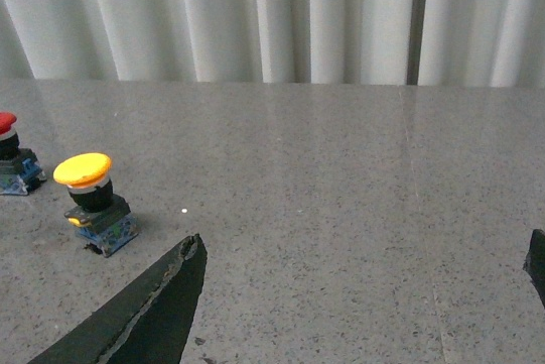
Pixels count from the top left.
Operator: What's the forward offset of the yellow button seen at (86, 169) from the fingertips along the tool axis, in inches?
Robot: I'd say 6.8 in.
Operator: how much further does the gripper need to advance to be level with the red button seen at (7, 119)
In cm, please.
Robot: Approximately 26.4 cm.
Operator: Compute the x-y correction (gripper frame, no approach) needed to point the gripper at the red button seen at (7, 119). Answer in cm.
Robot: Shift 30.6 cm to the left and 8.9 cm down.
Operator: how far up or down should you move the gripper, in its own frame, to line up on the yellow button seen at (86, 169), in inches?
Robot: It's 3.5 in down.
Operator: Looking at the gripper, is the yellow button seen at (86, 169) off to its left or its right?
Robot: Going by the photo, left.
